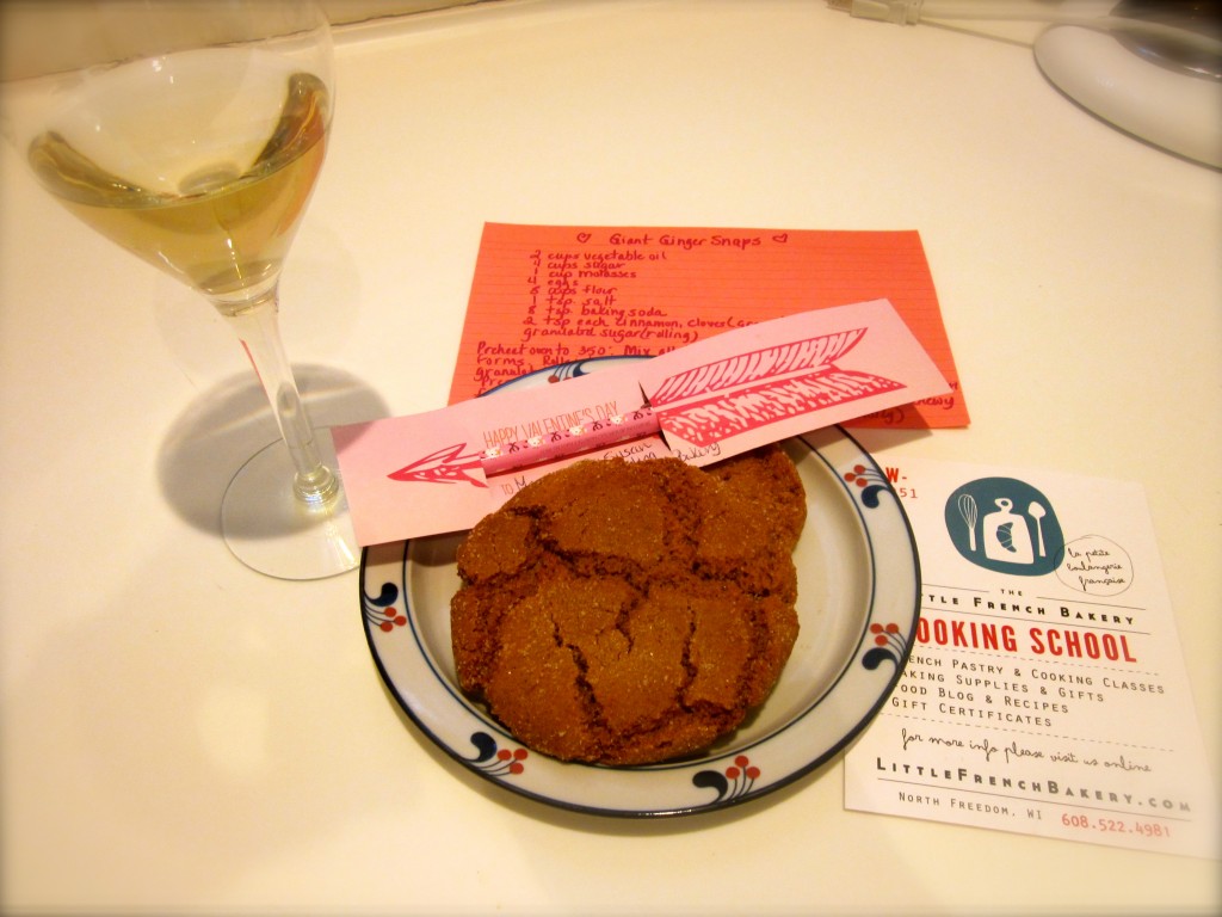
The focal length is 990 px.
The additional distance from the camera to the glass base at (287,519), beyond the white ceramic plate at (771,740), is 7.4 cm.
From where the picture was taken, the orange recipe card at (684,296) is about 36.7 cm away.
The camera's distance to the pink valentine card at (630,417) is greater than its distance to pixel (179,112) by 5.0 cm.
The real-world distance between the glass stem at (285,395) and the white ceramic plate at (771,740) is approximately 16.8 cm.
